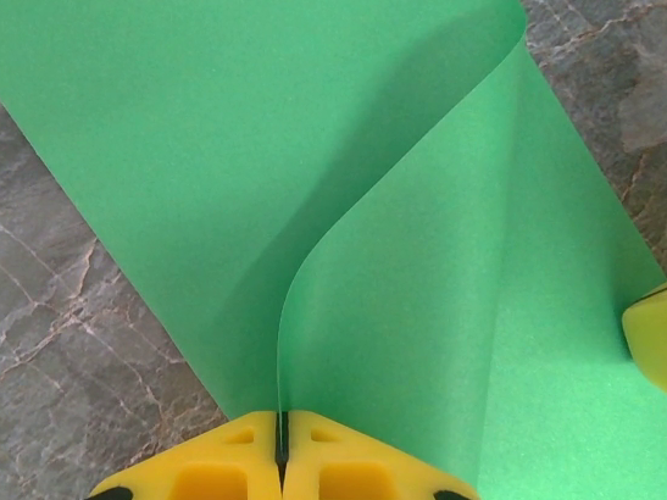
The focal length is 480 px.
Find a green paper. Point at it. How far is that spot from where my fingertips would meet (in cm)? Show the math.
Where the fingertips would meet: pixel (281, 437), depth ≈ 9.4 cm
Green paper: pixel (328, 164), depth ≈ 9.6 cm
Forward = object depth - fingertip depth = 9.6 - 9.4 = 0.2 cm
Right of the fingertips ≈ 0.9 cm
Down from the fingertips ≈ -5.4 cm
Distance = √(forward² + right² + down²) = √(0.2² + 0.9² + (-5.4)²) = 5.5 cm
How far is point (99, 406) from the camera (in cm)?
9.3
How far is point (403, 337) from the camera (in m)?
0.097
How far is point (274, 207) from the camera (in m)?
0.095
